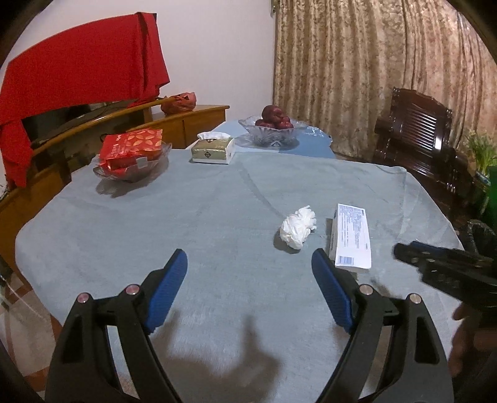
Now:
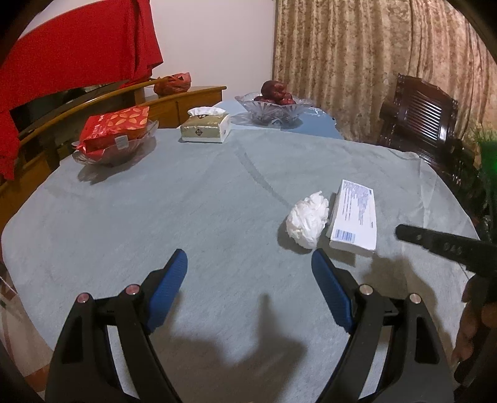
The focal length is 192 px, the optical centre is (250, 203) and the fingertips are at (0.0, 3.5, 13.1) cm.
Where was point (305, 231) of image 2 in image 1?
[293, 236]
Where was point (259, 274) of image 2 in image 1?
[254, 273]
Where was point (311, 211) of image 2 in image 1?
[298, 221]
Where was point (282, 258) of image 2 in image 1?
[276, 258]
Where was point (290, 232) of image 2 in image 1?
[282, 237]
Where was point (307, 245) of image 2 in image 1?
[295, 246]
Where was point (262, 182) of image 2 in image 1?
[262, 198]
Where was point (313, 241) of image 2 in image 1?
[299, 242]
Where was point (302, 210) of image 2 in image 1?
[291, 220]
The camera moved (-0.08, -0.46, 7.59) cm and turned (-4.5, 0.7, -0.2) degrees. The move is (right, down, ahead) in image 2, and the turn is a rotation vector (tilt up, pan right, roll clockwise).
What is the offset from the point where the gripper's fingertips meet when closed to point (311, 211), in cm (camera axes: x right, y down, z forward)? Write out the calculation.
Same point in image 1: (298, 221)
Lens distortion: small
Without the rotation = (298, 221) rotated by (4.5, -0.7, 0.2) degrees = (295, 206)
Parallax in x = 295 - 311 = -16 px
Pixels from centre = 295 - 250 = 45 px
Depth = (focal length * move right - pixels from centre * move ahead) / parallax = (192 * (-0.08) - 45 * 7.59) / (-16) = (-15.36 - 341.55) / (-16) = -356.91 / (-16) = 22.3 cm
Right of the camera ~ 7.4 cm
Down from the camera ~ 0.9 cm
From the fingertips = (right, down, depth) - fingertips = (7.4, 0.9, 22.3) - (0.0, 3.5, 13.1) = (7.4, -2.6, 9.2) cm
Between the fingers? no
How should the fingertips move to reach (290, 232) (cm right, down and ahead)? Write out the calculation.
Same point in image 1: (282, 237)
Lens distortion: small
Without the rotation = (282, 237) rotated by (4.5, -0.7, 0.2) degrees = (279, 222)
Parallax in x = 279 - 290 = -11 px
Pixels from centre = 279 - 250 = 29 px
Depth = (focal length * move right - pixels from centre * move ahead) / parallax = (192 * (-0.08) - 29 * 7.59) / (-11) = (-15.36 - 220.11) / (-11) = -235.47 / (-11) = 21.4 cm
Right of the camera = (x - centre x) * depth / focal length = (290 - 250) * 21.4 / 192 = 4.5 cm
Down from the camera = (y - centre y) * depth / focal length = (232 - 203) * 21.4 / 192 = 3.2 cm
From the fingertips = (right, down, depth) - fingertips = (4.5, 3.2, 21.4) - (0.0, 3.5, 13.1) = (4.5, -0.3, 8.3) cm
Between the fingers? no
